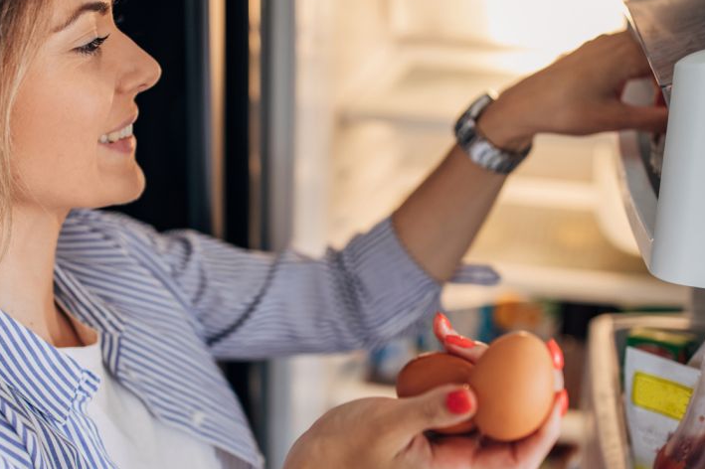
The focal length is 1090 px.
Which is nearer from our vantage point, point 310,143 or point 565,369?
point 310,143

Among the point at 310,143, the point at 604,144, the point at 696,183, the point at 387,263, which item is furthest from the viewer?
the point at 604,144

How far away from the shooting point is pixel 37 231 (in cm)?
101

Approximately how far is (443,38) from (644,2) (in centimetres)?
93

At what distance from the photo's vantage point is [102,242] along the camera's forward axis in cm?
122

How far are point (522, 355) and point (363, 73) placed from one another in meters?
1.13

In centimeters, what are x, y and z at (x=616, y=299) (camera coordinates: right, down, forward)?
(43, 11, 175)

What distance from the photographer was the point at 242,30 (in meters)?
1.32

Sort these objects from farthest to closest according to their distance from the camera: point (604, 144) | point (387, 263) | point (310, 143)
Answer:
1. point (604, 144)
2. point (310, 143)
3. point (387, 263)

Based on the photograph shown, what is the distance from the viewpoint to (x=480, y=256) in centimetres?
194

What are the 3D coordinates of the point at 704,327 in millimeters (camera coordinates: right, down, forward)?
(413, 109, 1275)

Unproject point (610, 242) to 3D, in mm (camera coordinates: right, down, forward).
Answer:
(468, 16, 1979)

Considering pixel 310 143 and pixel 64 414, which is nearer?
pixel 64 414

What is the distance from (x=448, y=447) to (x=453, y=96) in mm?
1081

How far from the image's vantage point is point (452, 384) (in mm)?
859

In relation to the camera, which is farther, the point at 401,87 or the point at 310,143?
the point at 401,87

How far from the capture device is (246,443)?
3.93 ft

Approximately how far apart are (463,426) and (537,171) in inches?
50.1

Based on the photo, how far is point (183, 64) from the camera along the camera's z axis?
1306 millimetres

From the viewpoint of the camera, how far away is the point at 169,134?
1.34m

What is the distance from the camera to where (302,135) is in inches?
58.3

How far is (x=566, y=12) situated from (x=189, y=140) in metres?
0.76

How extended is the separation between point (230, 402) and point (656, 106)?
0.56m
